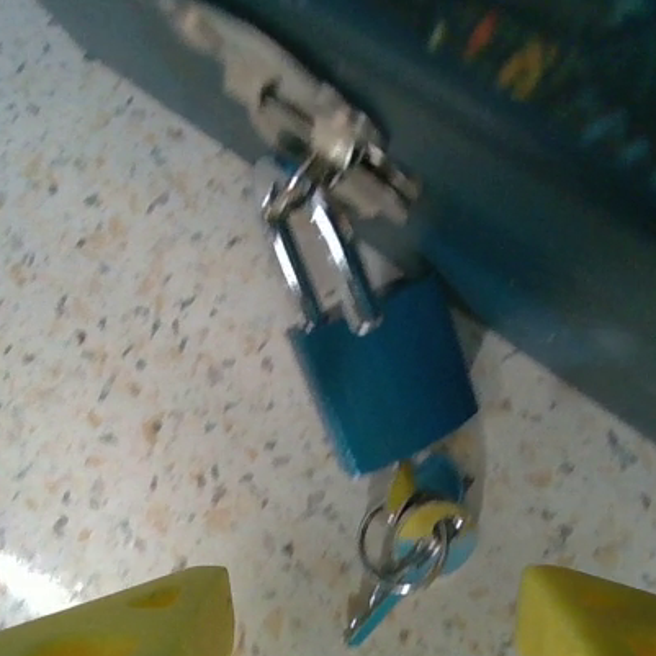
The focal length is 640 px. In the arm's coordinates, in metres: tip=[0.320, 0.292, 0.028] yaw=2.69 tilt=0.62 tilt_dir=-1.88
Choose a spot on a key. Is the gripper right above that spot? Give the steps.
Key: pixel (403, 555)
Spot straight below the gripper: (382, 579)
Error right in the picture ≈ 0.004 m
Error up in the picture ≈ 0.004 m
Picture right, in the arm's axes = (cos(yaw), sin(yaw)) = (cos(2.69), sin(2.69)) = (-0.900, 0.436)
Picture up, in the arm's axes = (-sin(yaw), cos(yaw)) = (-0.436, -0.900)
Move = error right × picture right + error up × picture up = 0.004 × (-0.900, 0.436) + 0.004 × (-0.436, -0.900) = (-0.005, -0.002) m
Goal = tip + move = (0.320, 0.292) + (-0.005, -0.002) = (0.315, 0.290) m
Distance to move = √((-0.005)² + (-0.002)²) = 0.005 m
Lined up (within 0.02 m)? 0.005 < 0.02, so yes
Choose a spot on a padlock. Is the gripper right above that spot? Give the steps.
Padlock: pixel (386, 378)
Spot straight below the gripper: (382, 579)
Error right in the picture ≈ 0.003 m
Error up in the picture ≈ 0.031 m
Picture right, in the arm's axes = (cos(yaw), sin(yaw)) = (cos(2.69), sin(2.69)) = (-0.900, 0.436)
Picture up, in the arm's axes = (-sin(yaw), cos(yaw)) = (-0.436, -0.900)
Move = error right × picture right + error up × picture up = 0.003 × (-0.900, 0.436) + 0.031 × (-0.436, -0.900) = (-0.016, -0.027) m
Goal = tip + move = (0.320, 0.292) + (-0.016, -0.027) = (0.304, 0.265) m
Distance to move = √((-0.016)² + (-0.027)²) = 0.031 m
Lined up (within 0.02 m)? 0.031 ≥ 0.02, so no
